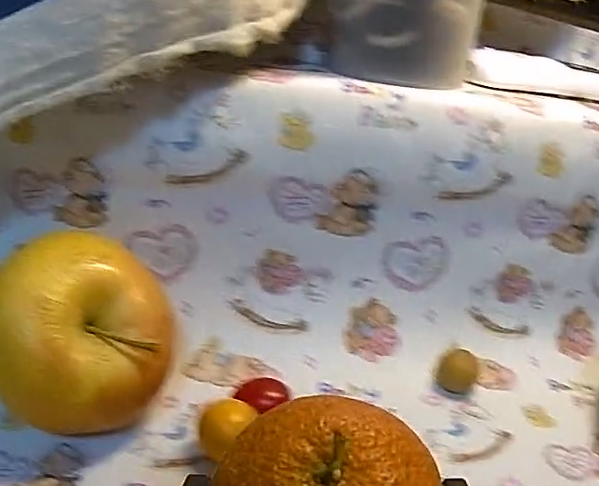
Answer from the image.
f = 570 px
Of the point at [26, 6] and the point at [482, 190], which sits deeper in the scene? Use a full sentence.
Answer: Comparing the point at [482, 190] and the point at [26, 6], the more distant object is the point at [482, 190].
Can you tell how far the point at [467, 259] is from the camera (m)? A rough figure will do. Use a full sentence.
Answer: The camera is separated from the point at [467, 259] by 0.30 meters.
what depth is the point at [486, 413] at
I need it in m. A rough figure will do. Use a full sentence.
Answer: The range from the camera to the point at [486, 413] is 0.27 meters.
Is the point at [574, 13] in excess of 0.54 meters from the lens?
Answer: No.
What's the camera depth reading for the point at [457, 317] (m)? A rough figure will do. Use a full sentence.
Answer: The range from the camera to the point at [457, 317] is 0.31 meters.
I'd like to know the distance between the point at [482, 190] and the point at [26, 6]. I need it in m. A rough figure will do. Use a full sentence.
Answer: The point at [482, 190] and the point at [26, 6] sit about 0.23 meters from each other.
Depth of the point at [314, 252] from the viewer (m)? A rough figure will do. Use a full sentence.
Answer: The camera is separated from the point at [314, 252] by 0.29 meters.
Measure how far the point at [467, 259] and the point at [314, 252] are from each other. I need it in m. A rough figure will do. Use a full sentence.
Answer: The vector from the point at [467, 259] to the point at [314, 252] has a length of 0.08 meters.
